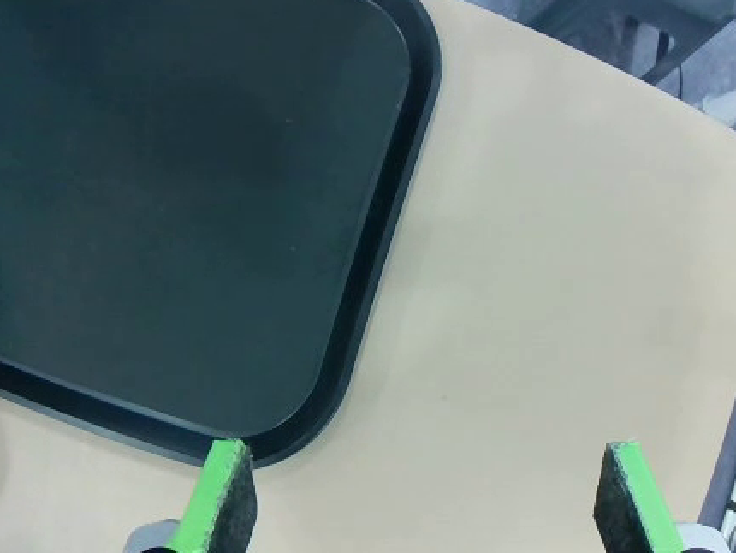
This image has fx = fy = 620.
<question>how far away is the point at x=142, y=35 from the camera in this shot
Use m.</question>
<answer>0.298</answer>
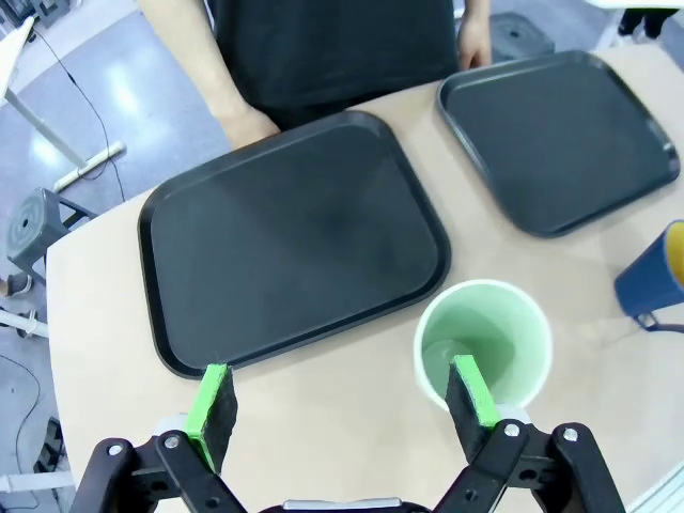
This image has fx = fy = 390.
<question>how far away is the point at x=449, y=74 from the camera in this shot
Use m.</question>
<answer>0.519</answer>
